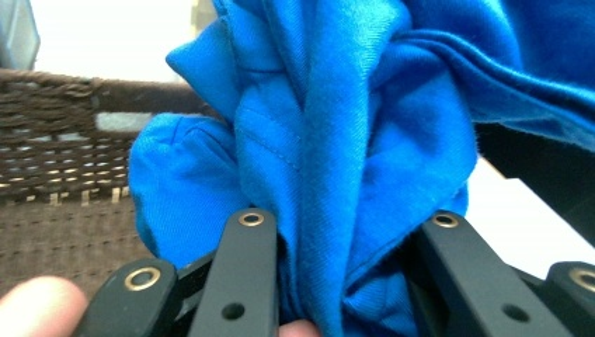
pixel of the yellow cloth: Not in view.
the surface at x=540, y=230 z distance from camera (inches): 18.3
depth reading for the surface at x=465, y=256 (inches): 2.4
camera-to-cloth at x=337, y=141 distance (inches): 2.9
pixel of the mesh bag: No mesh bag in this image.
